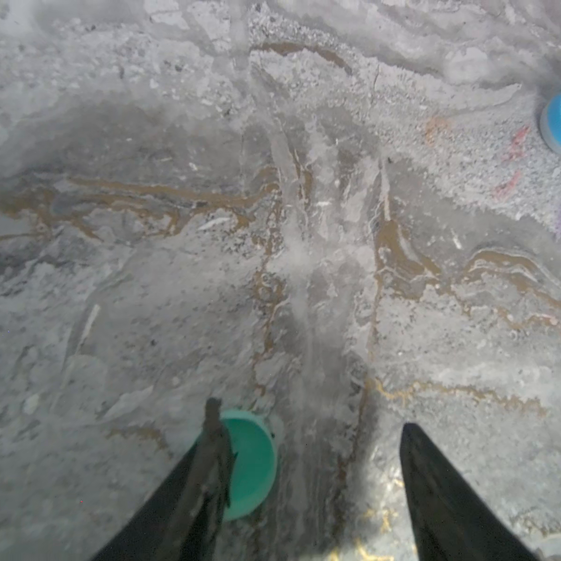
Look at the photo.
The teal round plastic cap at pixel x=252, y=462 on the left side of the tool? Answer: yes
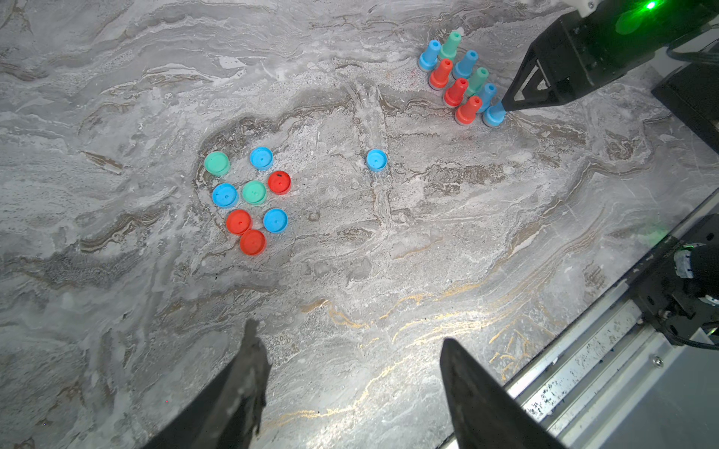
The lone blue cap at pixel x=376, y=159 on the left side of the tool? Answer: no
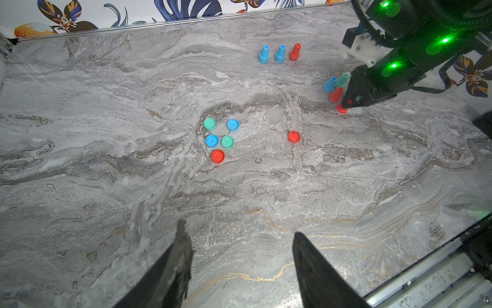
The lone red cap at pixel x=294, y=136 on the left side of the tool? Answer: no
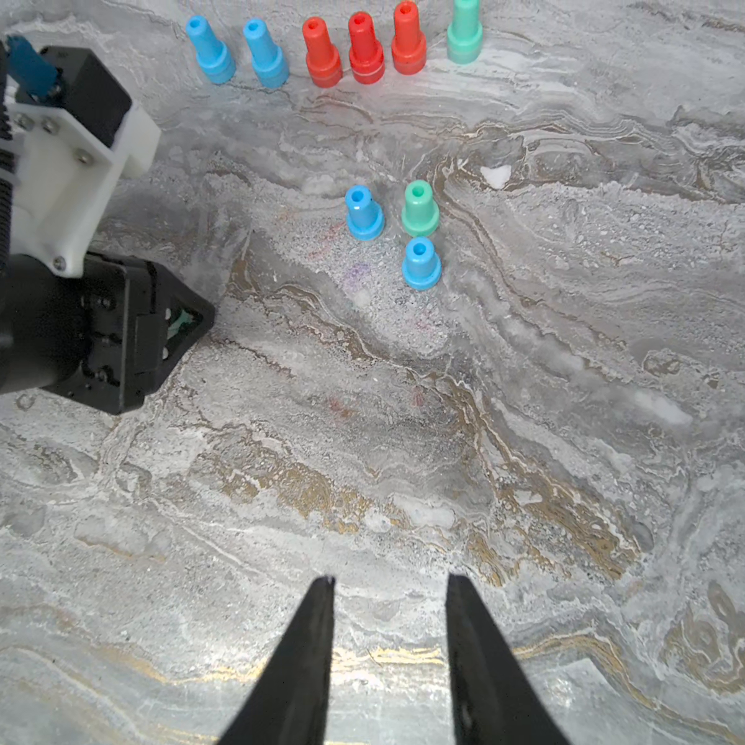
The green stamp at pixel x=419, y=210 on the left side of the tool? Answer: no
